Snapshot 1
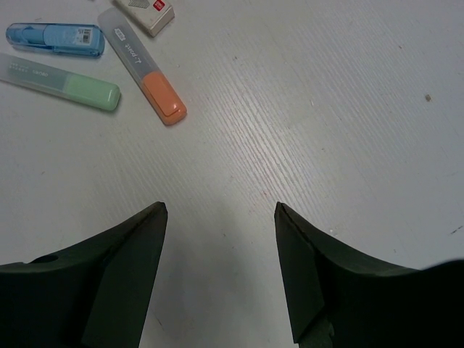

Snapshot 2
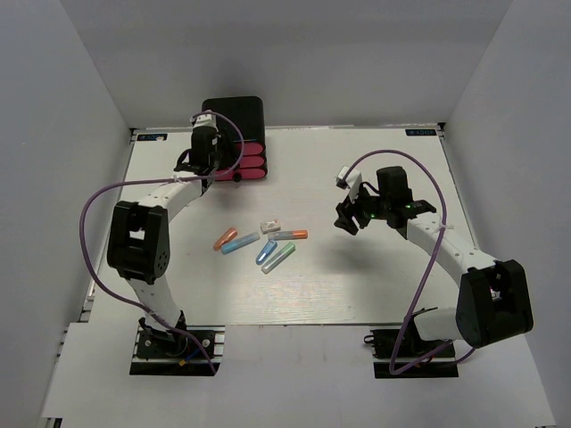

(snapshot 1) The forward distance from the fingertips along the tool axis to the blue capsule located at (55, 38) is 17.3 cm.
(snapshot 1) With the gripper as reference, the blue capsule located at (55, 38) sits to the left.
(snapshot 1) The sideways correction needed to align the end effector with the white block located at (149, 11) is 6.8 cm left.
